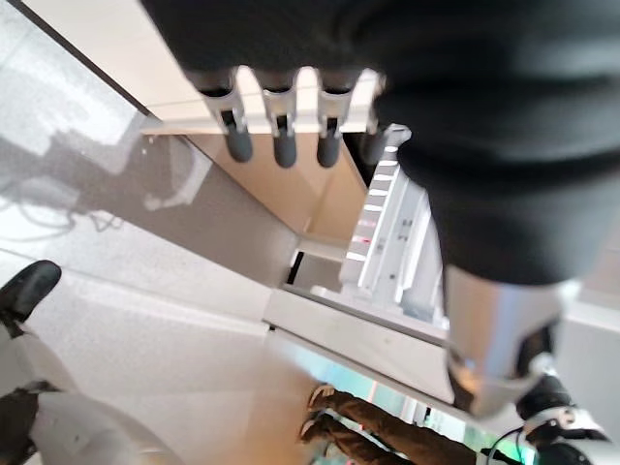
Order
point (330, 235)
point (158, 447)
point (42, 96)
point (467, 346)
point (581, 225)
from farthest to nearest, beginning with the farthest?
1. point (330, 235)
2. point (42, 96)
3. point (158, 447)
4. point (467, 346)
5. point (581, 225)

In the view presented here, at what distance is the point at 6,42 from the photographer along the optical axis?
1.835ft

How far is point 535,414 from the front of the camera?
373 millimetres

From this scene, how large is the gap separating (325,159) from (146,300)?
784mm

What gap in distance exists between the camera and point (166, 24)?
7.0 centimetres

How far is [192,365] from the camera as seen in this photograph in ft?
3.000

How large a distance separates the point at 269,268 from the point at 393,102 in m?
1.074

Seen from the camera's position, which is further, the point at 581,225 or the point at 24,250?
the point at 24,250

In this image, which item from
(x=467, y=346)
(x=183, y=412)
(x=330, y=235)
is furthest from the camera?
(x=330, y=235)

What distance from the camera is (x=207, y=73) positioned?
8.6cm

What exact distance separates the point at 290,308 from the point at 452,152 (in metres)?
0.325

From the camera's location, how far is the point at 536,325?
84mm

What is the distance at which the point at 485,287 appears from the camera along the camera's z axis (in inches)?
3.07

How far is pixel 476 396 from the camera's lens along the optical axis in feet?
0.427

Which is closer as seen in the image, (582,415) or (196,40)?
(196,40)

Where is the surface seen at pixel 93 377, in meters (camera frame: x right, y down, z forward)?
(-0.529, 0.301, 0.722)

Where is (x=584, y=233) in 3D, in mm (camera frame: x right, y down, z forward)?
(54, -3, 61)

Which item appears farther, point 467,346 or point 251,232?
point 251,232

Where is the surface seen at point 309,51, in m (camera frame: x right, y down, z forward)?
(-0.002, -0.044, 0.068)

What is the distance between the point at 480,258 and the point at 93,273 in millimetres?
852

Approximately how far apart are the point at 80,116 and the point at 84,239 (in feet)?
0.889

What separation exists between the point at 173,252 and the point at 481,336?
88.8 cm

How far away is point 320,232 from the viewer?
1127 mm
